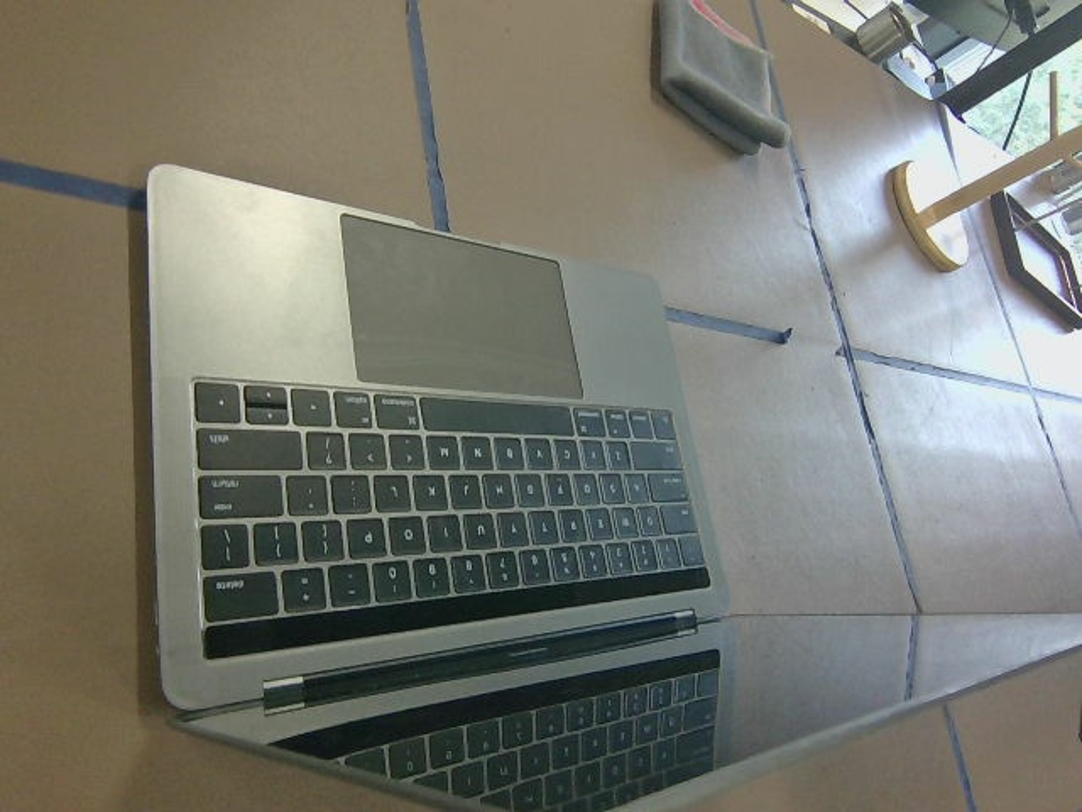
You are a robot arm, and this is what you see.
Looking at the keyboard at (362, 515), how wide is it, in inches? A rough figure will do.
about 4 inches
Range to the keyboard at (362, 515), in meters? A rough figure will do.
about 0.33 meters
